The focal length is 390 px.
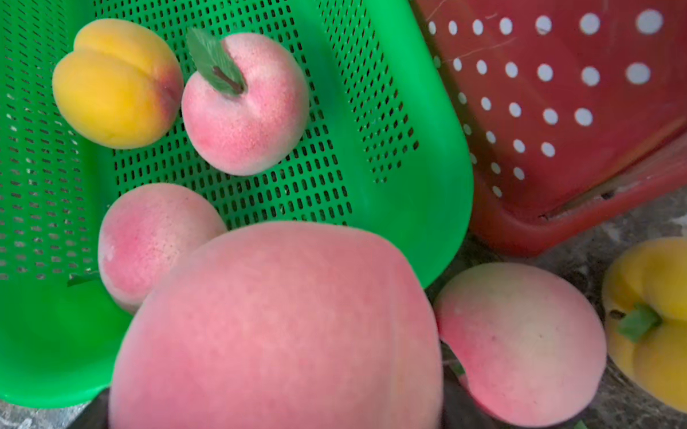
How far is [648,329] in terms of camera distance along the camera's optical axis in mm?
229

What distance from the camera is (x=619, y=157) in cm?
16.4

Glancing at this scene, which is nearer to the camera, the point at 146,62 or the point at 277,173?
the point at 146,62

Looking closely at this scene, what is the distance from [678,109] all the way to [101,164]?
12.73 inches

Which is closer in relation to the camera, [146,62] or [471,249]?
[146,62]

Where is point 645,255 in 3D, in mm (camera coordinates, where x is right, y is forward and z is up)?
(156, 237, -19)

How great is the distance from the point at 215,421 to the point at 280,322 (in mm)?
19

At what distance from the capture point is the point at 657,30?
0.13m

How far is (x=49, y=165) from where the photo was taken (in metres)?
0.23

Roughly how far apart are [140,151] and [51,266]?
102 millimetres

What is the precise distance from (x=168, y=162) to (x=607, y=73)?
0.848 feet

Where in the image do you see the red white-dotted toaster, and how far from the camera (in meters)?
(593, 23), 0.139 meters

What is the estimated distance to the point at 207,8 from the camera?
30.6 centimetres

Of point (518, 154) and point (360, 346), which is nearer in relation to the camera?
point (360, 346)

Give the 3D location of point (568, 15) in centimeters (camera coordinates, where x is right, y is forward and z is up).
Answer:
(7.6, 14.4, 6.5)

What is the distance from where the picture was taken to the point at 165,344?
73 mm

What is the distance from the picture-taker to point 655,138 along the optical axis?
151 millimetres

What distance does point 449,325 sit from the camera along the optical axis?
0.22m
